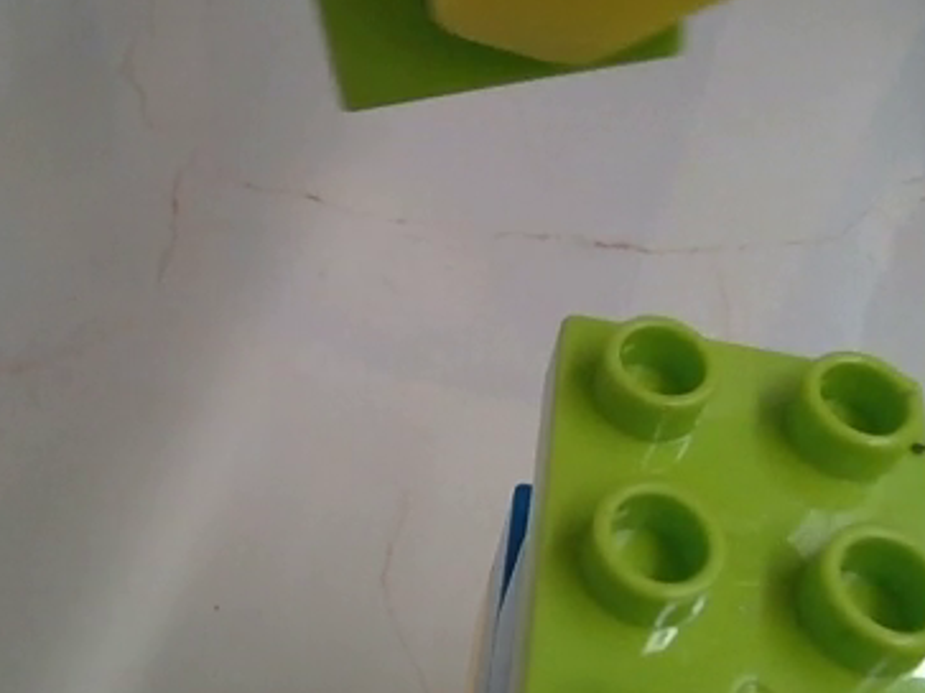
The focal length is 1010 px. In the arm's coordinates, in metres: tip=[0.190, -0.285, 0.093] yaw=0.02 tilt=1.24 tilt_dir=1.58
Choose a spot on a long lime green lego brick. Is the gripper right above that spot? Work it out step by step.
Long lime green lego brick: pixel (745, 691)
Going straight down, the gripper lands: below the image
Error right in the image ≈ 0.025 m
Error up in the image ≈ -0.014 m (measured in the arm's xy plane; from this camera angle, the point appears above the landing spot)
Image right, in the arm's axes = (cos(yaw), sin(yaw)) = (cos(0.02), sin(0.02)) = (1.000, 0.020)
Image up, in the arm's axes = (-sin(yaw), cos(yaw)) = (-0.020, 1.000)
Move = error right * image right + error up * image up = 0.025 * (1.000, 0.020) + (-0.014) * (-0.020, 1.000) = (0.025, -0.013) m
Target = tip + move = (0.190, -0.285) + (0.025, -0.013) = (0.215, -0.298) m
Distance to move = sqrt(0.025^2 + (-0.013)^2) = 0.028 m
Lined up (within 0.02 m)? 0.028 >= 0.02, so no
